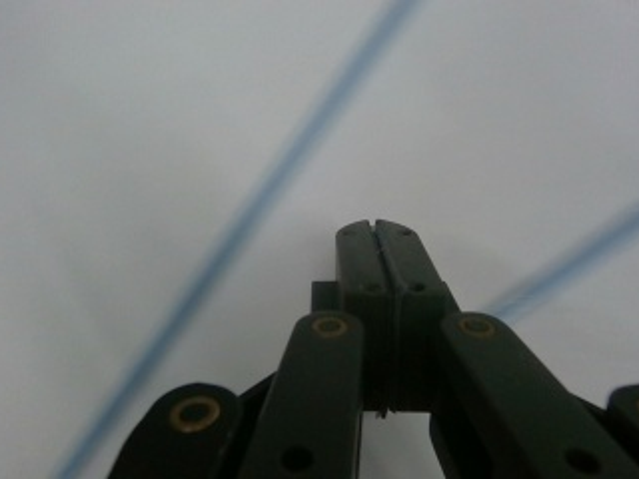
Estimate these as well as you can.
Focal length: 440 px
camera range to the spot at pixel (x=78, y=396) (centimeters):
13.8
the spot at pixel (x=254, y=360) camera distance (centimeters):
13.2
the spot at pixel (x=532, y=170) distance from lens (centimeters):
13.1
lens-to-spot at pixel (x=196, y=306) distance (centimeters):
13.8
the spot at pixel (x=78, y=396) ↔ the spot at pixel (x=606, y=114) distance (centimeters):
18.7
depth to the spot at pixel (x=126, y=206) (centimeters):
14.8
